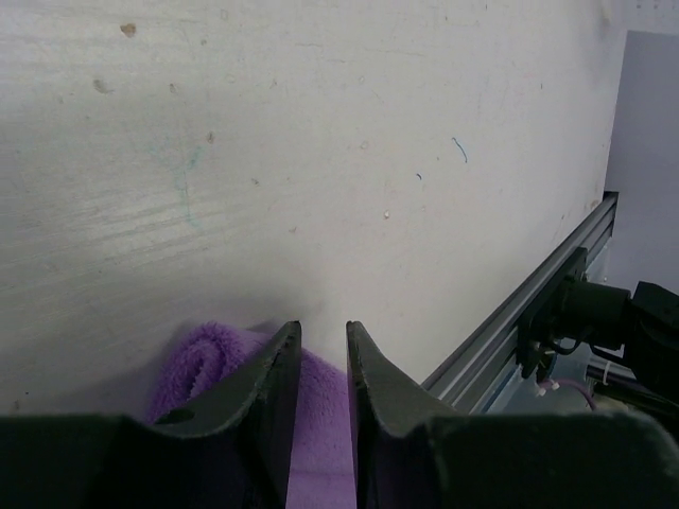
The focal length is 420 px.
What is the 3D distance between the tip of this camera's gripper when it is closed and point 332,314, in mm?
28

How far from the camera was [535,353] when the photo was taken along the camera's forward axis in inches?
15.62

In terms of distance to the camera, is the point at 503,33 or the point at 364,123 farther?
the point at 503,33

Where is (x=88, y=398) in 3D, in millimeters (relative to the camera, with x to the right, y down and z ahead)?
(-67, 37, 107)

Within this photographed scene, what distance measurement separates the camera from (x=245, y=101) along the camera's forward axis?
12.6 centimetres

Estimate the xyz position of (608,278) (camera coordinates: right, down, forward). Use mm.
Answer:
(436, 34, 681)

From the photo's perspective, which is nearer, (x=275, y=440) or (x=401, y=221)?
(x=275, y=440)

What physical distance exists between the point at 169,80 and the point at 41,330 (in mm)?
69

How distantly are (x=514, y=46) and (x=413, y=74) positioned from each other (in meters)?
0.12

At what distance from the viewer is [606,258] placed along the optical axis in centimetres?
65.3

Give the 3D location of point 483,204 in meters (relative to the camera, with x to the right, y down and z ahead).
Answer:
(0.090, -0.035, 0.272)

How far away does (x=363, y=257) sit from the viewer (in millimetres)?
185

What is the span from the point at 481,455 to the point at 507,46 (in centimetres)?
28.5

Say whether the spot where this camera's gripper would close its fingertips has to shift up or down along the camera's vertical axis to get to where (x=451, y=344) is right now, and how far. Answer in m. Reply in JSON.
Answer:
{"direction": "down", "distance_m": 0.033}

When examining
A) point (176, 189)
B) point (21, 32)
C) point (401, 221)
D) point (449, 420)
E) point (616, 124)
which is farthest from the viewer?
point (616, 124)

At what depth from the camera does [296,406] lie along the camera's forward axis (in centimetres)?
14.7

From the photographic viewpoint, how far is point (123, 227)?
0.11 metres

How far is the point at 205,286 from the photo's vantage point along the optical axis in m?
0.13

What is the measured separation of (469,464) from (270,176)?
12.0 cm

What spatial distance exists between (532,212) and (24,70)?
1.152 ft

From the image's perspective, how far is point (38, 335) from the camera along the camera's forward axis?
9.6 cm

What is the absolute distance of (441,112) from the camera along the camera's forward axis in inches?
8.36

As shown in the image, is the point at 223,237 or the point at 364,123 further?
the point at 364,123

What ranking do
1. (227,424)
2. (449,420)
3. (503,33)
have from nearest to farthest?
(449,420) → (227,424) → (503,33)

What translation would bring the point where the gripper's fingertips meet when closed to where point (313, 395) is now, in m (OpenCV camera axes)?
(-0.004, 0.026, 0.003)

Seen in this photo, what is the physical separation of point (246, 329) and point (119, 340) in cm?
4.2

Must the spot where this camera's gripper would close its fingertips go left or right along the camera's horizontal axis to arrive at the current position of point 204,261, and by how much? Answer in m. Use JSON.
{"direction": "left", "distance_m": 0.035}
